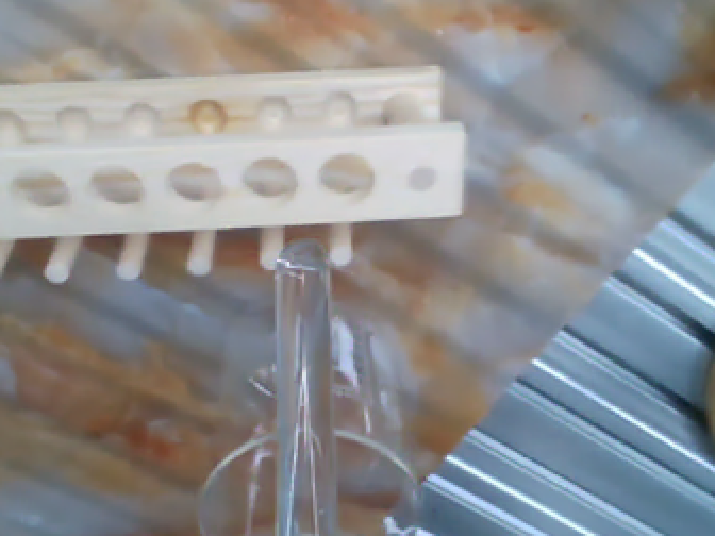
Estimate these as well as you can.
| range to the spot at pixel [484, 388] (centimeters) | 52 |
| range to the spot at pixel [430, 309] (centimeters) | 50 |
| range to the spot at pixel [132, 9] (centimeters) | 41 |
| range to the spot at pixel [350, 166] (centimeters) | 37 |
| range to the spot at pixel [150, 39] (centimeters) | 42 |
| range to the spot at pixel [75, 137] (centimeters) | 42 |
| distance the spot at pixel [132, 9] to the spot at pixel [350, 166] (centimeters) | 12 |
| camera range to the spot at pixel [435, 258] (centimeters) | 48 |
